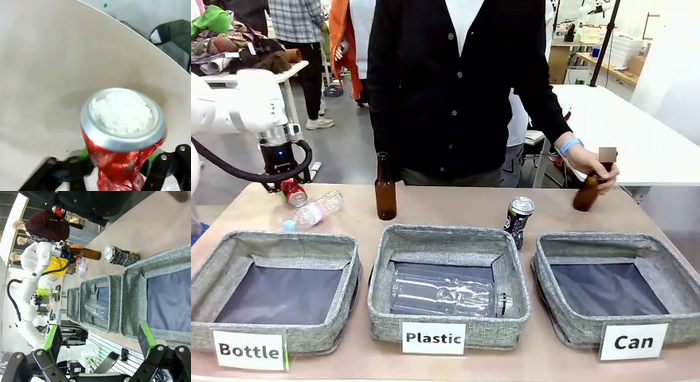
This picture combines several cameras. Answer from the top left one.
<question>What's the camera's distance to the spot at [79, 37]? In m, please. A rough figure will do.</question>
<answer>Approx. 0.11 meters</answer>
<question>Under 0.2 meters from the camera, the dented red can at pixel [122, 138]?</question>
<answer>Yes</answer>
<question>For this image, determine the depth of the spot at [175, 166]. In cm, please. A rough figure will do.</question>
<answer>Approx. 10 centimeters</answer>
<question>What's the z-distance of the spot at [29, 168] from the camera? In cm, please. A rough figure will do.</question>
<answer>Approx. 20 centimeters</answer>
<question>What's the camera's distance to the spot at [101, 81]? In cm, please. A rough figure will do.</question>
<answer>Approx. 13 centimeters</answer>
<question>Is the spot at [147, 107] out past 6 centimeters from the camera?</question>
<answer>Yes</answer>
